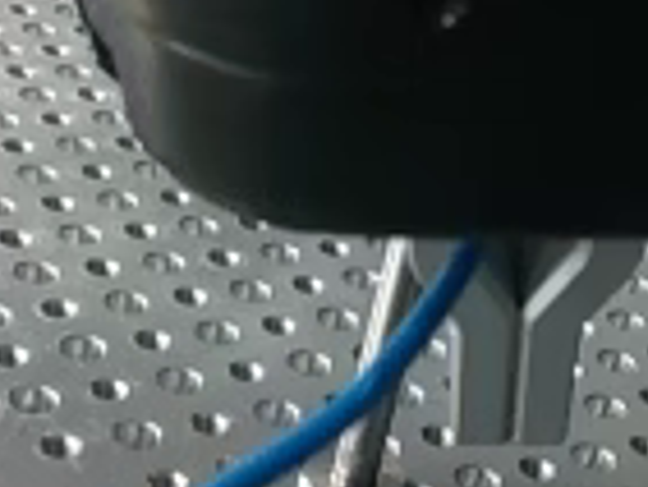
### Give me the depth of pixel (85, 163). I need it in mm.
339 millimetres from the camera.

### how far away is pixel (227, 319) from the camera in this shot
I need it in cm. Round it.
About 29 centimetres.

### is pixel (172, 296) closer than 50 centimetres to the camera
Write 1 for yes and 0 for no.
1

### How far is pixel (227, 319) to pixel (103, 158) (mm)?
Approximately 73 millimetres.

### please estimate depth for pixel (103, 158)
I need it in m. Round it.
Maybe 0.34 metres.

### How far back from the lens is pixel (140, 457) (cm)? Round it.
I'd estimate 24 centimetres.

